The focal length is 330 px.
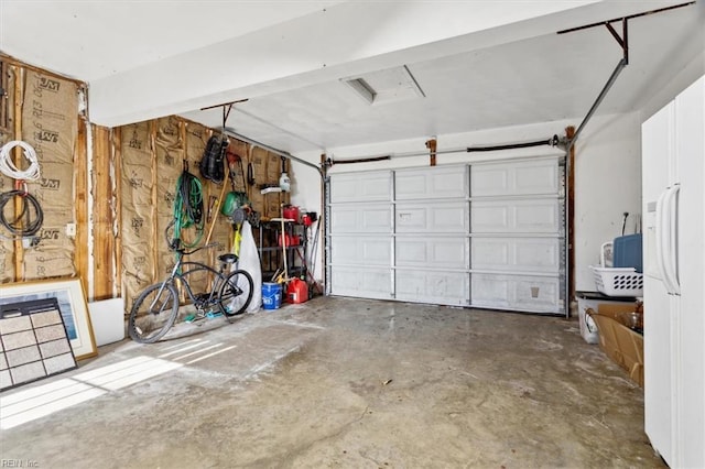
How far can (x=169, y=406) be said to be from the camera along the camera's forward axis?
225cm

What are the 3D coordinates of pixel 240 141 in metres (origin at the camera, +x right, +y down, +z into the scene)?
(-1.83, -1.53, 5.35)

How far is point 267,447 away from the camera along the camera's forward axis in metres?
1.82

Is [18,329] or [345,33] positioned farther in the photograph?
[18,329]

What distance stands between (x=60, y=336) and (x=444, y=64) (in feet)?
13.8

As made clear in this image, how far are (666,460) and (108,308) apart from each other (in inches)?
178

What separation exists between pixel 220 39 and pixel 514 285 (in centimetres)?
473

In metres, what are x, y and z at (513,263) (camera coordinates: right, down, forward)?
(2.40, 0.43, 4.86)

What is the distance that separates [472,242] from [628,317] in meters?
2.25

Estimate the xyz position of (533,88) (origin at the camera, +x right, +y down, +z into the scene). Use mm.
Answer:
(1966, -1584, 3543)

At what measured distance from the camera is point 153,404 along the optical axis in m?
2.27

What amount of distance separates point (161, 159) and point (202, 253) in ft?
4.43

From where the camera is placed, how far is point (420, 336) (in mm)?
3746

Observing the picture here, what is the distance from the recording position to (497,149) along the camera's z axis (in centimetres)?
491

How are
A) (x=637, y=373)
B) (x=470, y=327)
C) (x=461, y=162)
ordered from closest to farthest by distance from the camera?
(x=637, y=373) → (x=470, y=327) → (x=461, y=162)

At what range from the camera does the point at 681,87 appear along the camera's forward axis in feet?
10.6

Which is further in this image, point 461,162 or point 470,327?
point 461,162

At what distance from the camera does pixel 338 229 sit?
603 cm

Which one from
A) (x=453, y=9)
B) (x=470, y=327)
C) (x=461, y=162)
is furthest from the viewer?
(x=461, y=162)

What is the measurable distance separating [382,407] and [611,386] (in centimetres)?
177

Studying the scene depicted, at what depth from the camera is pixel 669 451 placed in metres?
1.56

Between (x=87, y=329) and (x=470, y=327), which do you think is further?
(x=470, y=327)

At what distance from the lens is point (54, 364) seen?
2.75m
